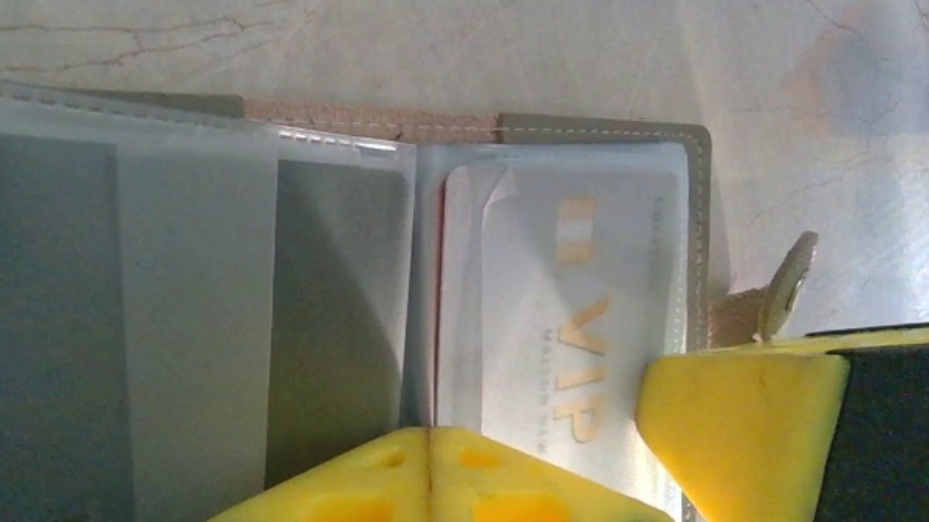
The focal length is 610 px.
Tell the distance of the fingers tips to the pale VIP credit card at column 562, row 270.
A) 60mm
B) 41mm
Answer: B
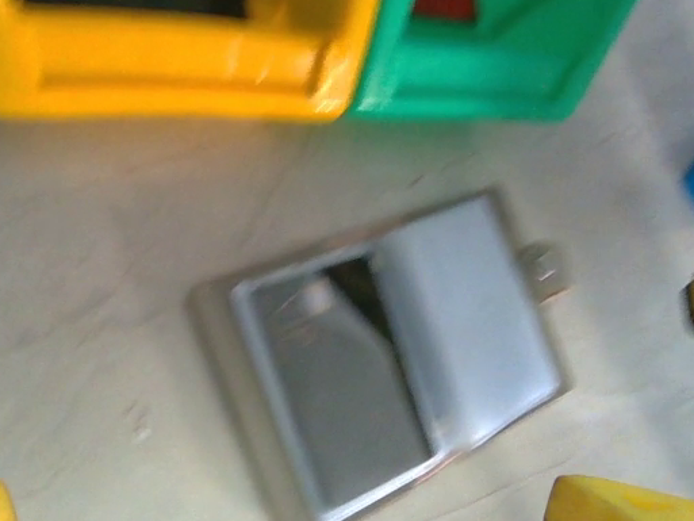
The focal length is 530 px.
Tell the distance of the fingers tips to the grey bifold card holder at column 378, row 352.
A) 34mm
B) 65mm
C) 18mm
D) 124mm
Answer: D
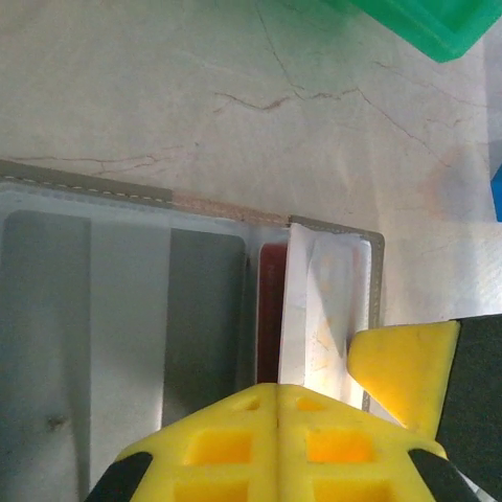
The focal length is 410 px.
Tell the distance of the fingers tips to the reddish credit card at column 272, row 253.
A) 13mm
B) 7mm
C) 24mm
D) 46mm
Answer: D
